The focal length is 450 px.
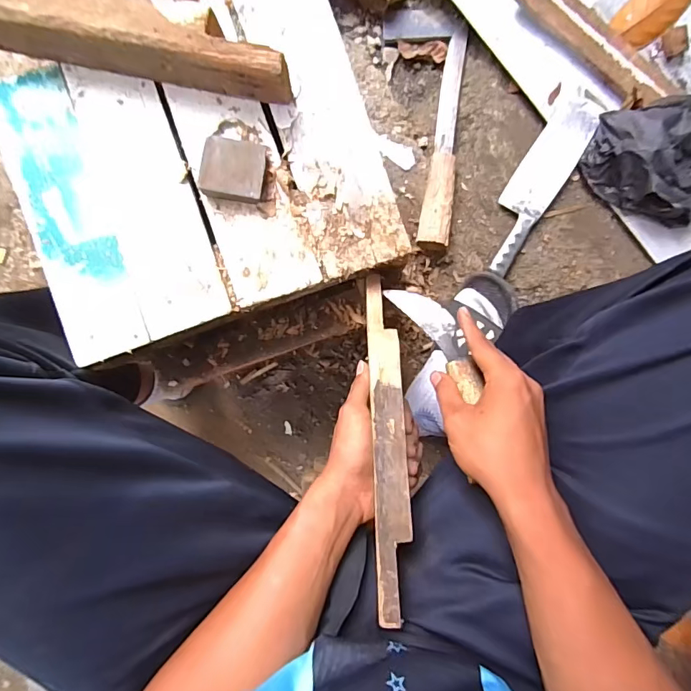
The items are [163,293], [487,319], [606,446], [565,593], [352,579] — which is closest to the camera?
[565,593]

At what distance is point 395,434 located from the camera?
39.2cm

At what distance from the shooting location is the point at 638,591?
328 mm

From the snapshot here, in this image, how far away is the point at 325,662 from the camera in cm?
30.9

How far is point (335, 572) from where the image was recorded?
1.273 feet

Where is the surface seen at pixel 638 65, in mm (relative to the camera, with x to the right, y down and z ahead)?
(453, -433, 702)

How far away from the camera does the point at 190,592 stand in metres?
0.340

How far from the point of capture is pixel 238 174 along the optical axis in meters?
0.400

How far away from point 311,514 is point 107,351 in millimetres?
244

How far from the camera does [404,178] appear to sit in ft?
2.454

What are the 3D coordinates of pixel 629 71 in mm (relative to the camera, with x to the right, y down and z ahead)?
(435, -420, 695)

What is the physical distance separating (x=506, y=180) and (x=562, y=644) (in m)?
0.667

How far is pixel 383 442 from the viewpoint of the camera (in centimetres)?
38.8

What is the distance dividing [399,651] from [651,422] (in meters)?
0.243

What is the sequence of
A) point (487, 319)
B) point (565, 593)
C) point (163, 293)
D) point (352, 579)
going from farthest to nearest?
1. point (487, 319)
2. point (163, 293)
3. point (352, 579)
4. point (565, 593)

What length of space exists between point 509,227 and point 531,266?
75 mm

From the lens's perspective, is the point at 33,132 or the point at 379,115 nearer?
the point at 33,132

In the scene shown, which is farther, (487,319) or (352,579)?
(487,319)

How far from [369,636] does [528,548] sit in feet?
0.475

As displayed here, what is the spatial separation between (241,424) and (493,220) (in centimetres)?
55.0

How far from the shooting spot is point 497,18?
2.398 ft

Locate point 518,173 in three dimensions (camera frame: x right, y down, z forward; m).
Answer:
(0.283, -0.282, 0.744)

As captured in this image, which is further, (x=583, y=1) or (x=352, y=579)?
(x=583, y=1)
